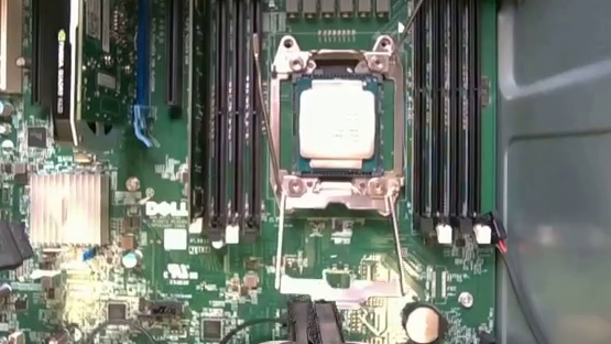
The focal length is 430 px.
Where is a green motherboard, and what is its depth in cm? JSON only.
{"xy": [167, 256], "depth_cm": 25.9}
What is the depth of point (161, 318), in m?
0.259
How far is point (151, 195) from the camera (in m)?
0.260
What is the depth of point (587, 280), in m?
0.164
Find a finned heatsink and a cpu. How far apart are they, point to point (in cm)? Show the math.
Finned heatsink: at (66, 208), depth ≈ 25.2 cm
Cpu: at (337, 122), depth ≈ 24.5 cm
Offset across the image ≈ 16.5 cm
Depth offset = 25.2 - 24.5 = 0.7 cm
Distance = √(offset across the image² + depth offset²) = √(16.5² + 0.7²) = 16.5 cm
